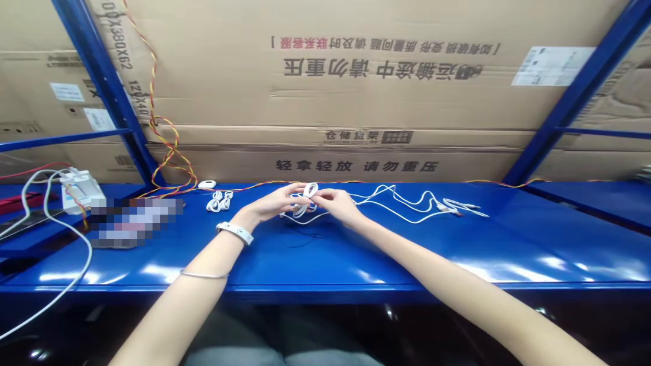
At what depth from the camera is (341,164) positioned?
0.575 meters

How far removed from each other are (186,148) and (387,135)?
562mm

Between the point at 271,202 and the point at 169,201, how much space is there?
29.7 cm

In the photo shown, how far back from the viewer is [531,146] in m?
0.652

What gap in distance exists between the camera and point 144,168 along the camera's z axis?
1.572 feet

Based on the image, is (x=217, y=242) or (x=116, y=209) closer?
(x=217, y=242)

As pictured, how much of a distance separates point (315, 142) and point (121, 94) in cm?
50.5

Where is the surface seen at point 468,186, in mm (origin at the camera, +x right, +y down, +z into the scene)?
(452, 10, 693)

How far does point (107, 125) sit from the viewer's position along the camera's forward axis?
0.416 meters

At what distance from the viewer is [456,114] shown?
53.5cm

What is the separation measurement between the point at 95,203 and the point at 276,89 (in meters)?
0.561

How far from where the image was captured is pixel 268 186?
0.566m

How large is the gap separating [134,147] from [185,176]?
167 millimetres

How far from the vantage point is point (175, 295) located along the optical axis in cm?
19.7

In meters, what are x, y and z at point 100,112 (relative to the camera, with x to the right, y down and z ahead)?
(-0.600, -0.248, 0.394)

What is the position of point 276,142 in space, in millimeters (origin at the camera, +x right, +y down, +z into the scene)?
(-135, -148, 488)

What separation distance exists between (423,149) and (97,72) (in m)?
0.858

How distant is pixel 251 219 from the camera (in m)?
0.308

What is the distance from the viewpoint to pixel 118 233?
0.317 m
